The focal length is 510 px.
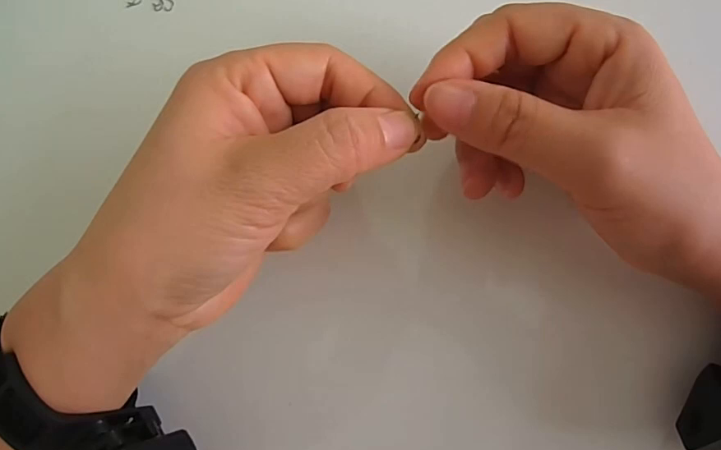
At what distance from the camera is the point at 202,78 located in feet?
0.469

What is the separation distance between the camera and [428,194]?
0.205 m

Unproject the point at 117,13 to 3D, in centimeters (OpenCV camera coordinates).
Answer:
(-13.5, -11.2, 23.6)

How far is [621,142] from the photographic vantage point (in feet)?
0.395

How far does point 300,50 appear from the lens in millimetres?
150

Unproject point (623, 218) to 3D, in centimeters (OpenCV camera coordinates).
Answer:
(7.3, -0.1, 12.8)

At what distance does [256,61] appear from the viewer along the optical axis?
0.479ft

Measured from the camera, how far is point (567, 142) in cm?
12.5

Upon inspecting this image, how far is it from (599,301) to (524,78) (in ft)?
0.313

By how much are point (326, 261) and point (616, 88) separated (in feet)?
0.420

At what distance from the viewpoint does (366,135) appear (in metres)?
0.135

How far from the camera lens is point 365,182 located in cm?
20.8

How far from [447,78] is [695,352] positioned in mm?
160

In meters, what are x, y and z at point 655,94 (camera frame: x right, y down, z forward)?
(0.085, -0.037, 0.125)

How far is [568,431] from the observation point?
0.186 m

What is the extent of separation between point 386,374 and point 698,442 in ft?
0.425

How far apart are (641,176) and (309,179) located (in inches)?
3.51
